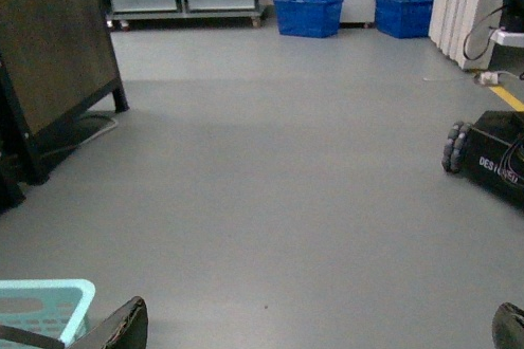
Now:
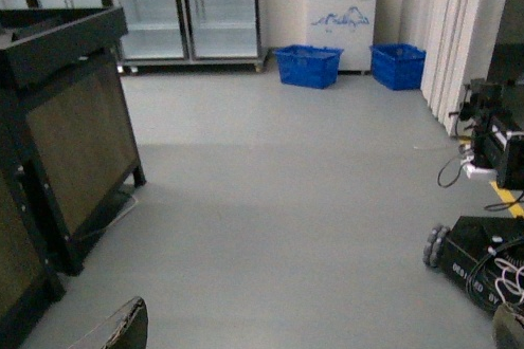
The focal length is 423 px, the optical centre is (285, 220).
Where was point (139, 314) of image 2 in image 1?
on the gripper
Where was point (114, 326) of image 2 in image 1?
on the gripper
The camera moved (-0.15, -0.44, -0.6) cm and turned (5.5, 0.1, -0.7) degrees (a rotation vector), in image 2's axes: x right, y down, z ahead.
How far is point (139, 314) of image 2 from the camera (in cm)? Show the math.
Match in image 1: it moves with the camera, so can't triangulate
Depth ≈ 9.3 cm
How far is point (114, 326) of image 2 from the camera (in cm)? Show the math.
Match in image 1: it moves with the camera, so can't triangulate
Depth ≈ 8.5 cm
